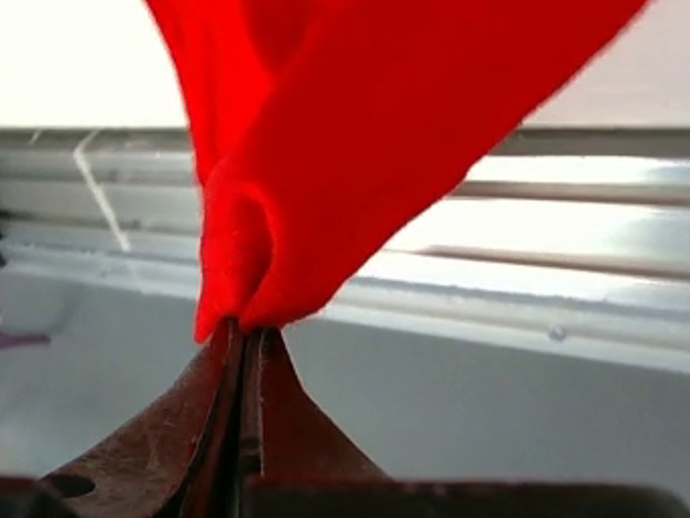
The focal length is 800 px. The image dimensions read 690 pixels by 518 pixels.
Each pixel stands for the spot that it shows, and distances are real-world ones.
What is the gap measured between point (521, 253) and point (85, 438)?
459 millimetres

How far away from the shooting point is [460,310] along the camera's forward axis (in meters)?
0.314

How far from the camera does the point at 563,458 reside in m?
0.348

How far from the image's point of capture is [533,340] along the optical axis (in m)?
0.306

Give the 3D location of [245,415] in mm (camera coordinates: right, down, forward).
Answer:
(-12, 20, 99)

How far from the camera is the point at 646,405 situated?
30.3 cm

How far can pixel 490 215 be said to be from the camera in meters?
0.275

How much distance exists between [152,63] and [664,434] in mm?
239

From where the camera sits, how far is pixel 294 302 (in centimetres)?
14.2

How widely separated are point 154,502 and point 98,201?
336 millimetres

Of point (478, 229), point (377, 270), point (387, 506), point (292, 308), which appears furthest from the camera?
point (377, 270)

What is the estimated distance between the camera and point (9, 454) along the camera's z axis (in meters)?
0.778

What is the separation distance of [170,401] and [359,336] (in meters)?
0.258

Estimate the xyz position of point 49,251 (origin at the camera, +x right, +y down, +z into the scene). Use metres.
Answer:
(-0.167, -0.004, 0.438)

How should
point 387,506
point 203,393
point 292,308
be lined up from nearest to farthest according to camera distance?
point 387,506, point 203,393, point 292,308

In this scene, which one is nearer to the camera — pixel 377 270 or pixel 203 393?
pixel 203 393

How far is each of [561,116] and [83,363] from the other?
1.284ft

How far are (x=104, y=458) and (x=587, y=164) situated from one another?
194 millimetres

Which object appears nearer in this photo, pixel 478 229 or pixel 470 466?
pixel 478 229

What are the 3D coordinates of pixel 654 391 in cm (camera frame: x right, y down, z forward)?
(11.0, 4.7, 29.5)

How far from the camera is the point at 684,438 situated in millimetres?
305

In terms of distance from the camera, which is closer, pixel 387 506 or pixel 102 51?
pixel 387 506

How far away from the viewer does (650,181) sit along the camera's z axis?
0.238 metres
